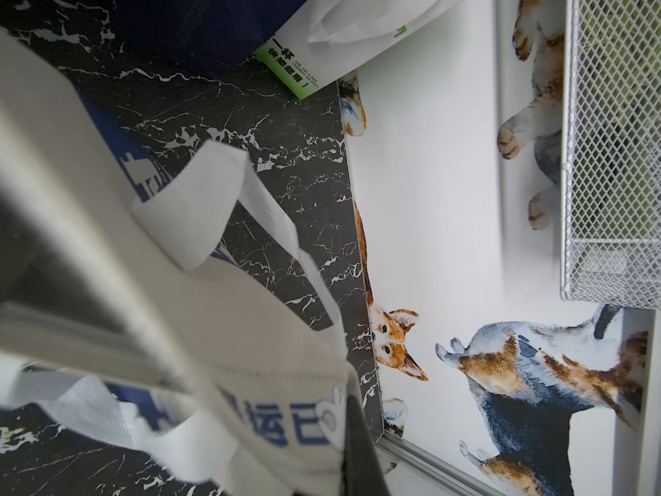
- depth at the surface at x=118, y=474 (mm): 285
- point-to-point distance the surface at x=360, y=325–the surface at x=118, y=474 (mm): 384
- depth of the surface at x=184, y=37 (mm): 264
